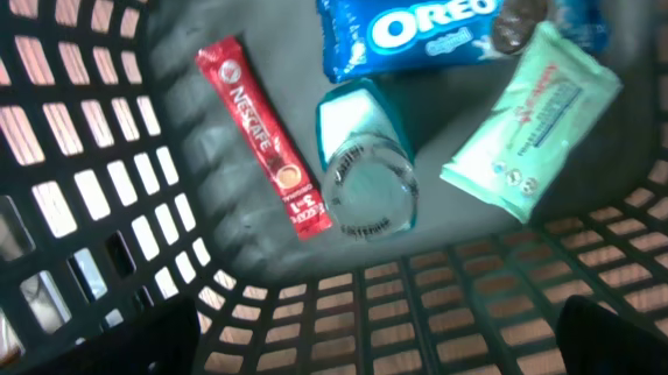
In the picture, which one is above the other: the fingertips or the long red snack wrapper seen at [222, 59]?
the long red snack wrapper seen at [222, 59]

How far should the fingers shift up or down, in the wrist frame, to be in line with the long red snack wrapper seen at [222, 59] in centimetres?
3.3 up

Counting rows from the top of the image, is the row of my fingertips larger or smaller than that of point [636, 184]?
larger

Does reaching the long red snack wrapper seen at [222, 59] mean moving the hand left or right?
left

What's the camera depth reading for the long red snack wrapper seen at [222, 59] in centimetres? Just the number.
26.2

